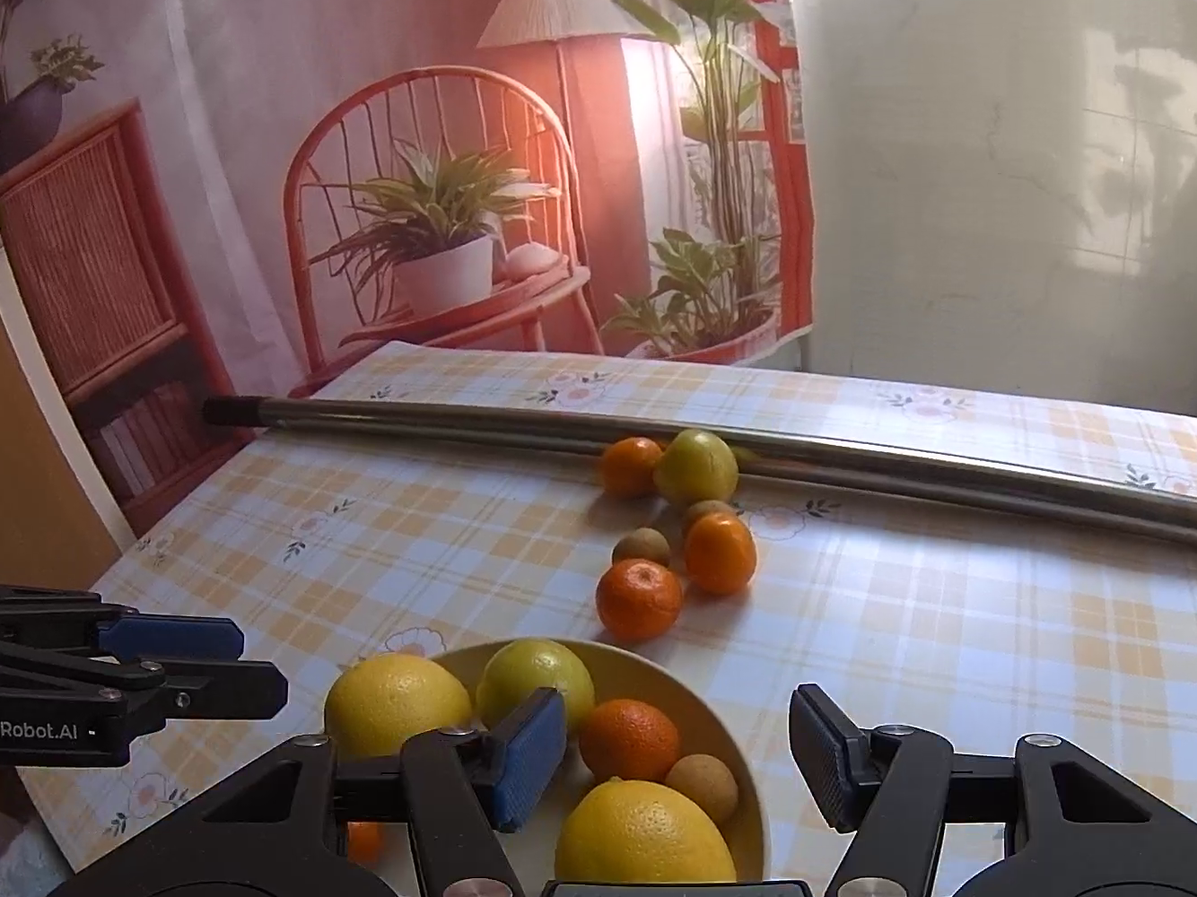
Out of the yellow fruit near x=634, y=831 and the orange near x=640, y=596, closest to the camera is the yellow fruit.
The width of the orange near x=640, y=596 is 0.039 m.
